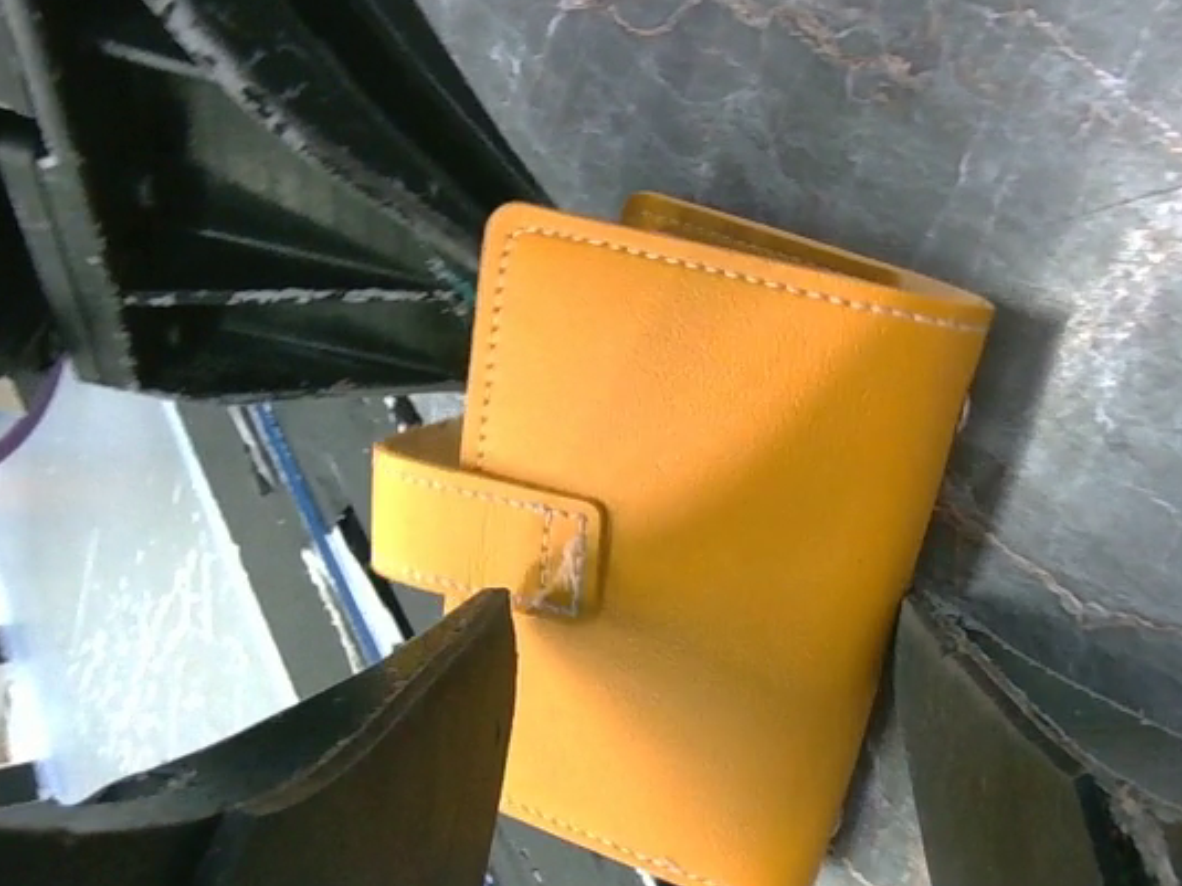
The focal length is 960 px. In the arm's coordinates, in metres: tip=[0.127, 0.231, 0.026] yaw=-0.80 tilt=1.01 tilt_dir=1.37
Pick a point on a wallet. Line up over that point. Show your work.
Wallet: pixel (677, 482)
Spot straight below the gripper: (705, 605)
Gap right in the picture ≈ 0.003 m
Gap up in the picture ≈ 0.020 m
Picture right, in the arm's axes = (cos(yaw), sin(yaw)) = (cos(-0.80), sin(-0.80)) = (0.697, -0.717)
Picture up, in the arm's axes = (-sin(yaw), cos(yaw)) = (0.717, 0.697)
Move = gap right × picture right + gap up × picture up = 0.003 × (0.697, -0.717) + 0.020 × (0.717, 0.697) = (0.016, 0.012) m
Target = tip + move = (0.127, 0.231) + (0.016, 0.012) = (0.143, 0.243) m
Length of the move = √(0.016² + 0.012²) = 0.02000 m
Lined up already (within 0.02 m)? 0.02000 ≥ 0.02, so no
